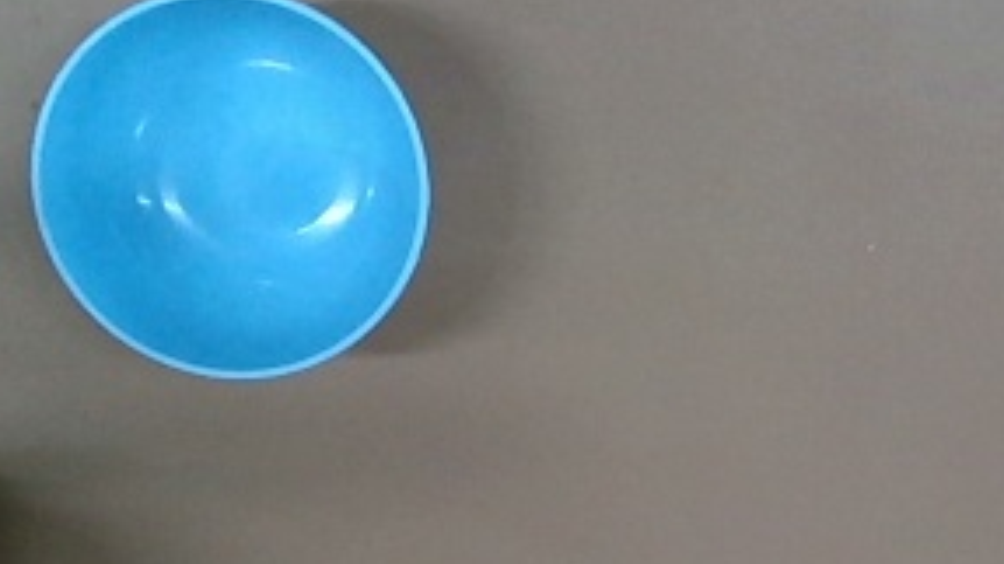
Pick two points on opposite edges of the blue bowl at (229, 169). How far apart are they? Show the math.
True span ≈ 13.4 cm
Opposite edges: (33, 182), (428, 182)
Span in pixels = 428 − 33 = 395 px
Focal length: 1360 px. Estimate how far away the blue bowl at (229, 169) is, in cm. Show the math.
Distance = focal length × true span ÷ span in pixels = 1360 × 13.4 ÷ 395 = 46.1 cm
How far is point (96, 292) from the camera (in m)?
0.468
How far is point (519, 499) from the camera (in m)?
0.541
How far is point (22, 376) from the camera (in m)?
0.530
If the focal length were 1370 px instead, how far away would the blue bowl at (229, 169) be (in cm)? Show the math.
Distance = focal length × true span ÷ span in pixels = 1370 × 13.4 ÷ 395 = 46.5 cm
